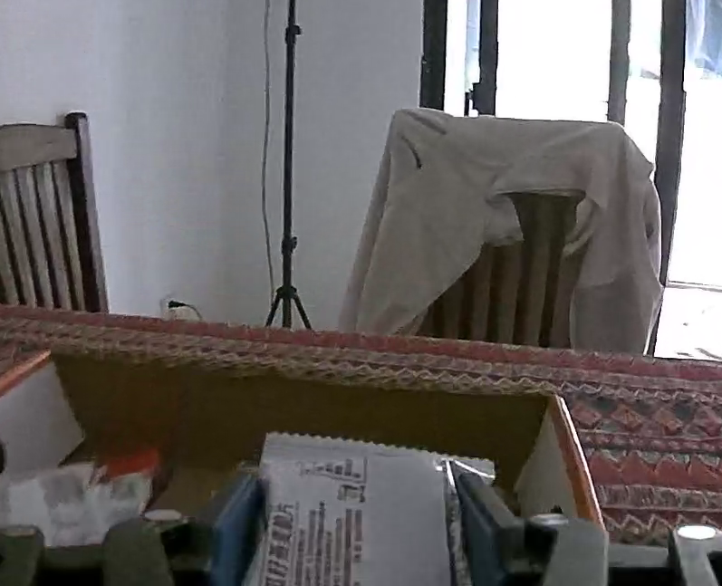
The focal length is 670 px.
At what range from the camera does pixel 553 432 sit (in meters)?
0.351

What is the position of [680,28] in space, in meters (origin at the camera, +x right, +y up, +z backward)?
(0.972, 0.819, -1.783)

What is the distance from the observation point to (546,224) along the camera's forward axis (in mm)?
1156

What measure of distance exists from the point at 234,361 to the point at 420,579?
511 mm

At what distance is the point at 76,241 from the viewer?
3.905 ft

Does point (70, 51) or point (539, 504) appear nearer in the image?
point (539, 504)

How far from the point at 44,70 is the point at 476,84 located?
4.126ft

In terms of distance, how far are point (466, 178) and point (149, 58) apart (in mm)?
828

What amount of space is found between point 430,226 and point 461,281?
114mm

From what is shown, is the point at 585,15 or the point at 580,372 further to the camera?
the point at 585,15

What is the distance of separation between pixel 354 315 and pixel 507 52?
1.116 m

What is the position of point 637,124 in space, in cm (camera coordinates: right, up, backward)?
(86.1, 53.5, -194.2)

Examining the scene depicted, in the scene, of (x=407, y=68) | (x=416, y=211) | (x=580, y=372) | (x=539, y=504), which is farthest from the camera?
(x=407, y=68)

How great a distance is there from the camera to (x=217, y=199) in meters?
1.986

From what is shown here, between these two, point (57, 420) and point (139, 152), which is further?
point (139, 152)

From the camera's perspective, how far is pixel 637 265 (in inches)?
42.82

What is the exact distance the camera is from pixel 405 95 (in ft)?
6.300

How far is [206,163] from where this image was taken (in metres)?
1.873

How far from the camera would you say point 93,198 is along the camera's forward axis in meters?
1.203

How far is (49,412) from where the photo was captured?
404 millimetres

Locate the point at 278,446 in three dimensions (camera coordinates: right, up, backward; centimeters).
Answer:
(-1.8, -3.3, -14.1)

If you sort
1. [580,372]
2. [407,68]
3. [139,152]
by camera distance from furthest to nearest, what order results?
[407,68], [139,152], [580,372]

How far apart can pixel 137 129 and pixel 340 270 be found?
0.759 m
